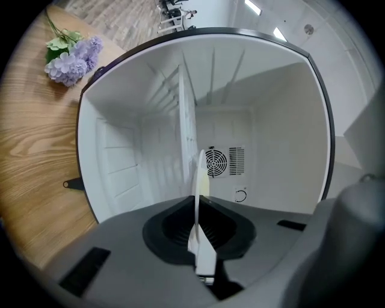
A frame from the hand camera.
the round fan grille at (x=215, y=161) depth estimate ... 26.5 cm.
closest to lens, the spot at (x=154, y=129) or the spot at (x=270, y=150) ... The spot at (x=270, y=150).
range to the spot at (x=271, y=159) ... 17.9 cm.
